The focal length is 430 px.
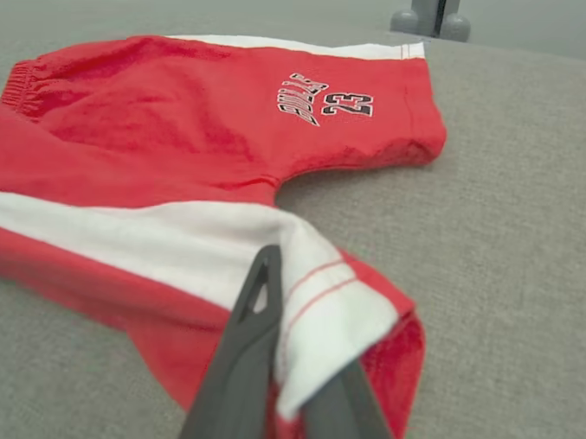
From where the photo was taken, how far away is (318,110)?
0.26 metres

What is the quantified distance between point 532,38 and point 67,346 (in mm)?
642

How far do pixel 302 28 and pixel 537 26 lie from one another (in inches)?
14.80

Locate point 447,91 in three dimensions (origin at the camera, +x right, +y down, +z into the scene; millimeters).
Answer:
(106, -89, 295)

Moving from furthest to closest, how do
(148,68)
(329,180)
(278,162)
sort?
1. (148,68)
2. (329,180)
3. (278,162)

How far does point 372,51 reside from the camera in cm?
31.6

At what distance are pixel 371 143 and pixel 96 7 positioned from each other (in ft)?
1.26

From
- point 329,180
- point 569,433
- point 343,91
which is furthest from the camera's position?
point 343,91

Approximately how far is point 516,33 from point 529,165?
434mm

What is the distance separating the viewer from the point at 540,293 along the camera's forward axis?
0.629 feet

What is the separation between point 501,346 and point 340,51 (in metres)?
0.23

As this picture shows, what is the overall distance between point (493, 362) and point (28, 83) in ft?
1.09

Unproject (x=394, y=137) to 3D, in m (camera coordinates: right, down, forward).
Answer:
(0.056, -0.046, 0.238)

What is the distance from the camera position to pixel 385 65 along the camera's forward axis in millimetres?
299

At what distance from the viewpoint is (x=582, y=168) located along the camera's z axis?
0.781 feet

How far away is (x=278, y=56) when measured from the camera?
1.004 feet

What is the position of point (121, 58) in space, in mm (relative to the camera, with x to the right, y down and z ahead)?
(-127, -120, 316)

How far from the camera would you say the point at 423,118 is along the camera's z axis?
0.818ft

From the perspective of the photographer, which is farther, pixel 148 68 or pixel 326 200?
pixel 148 68

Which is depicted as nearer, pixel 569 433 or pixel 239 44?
pixel 569 433

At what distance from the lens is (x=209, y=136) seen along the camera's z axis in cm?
24.8

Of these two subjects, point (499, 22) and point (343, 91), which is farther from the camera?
point (499, 22)

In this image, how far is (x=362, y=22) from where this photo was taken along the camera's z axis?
653 millimetres
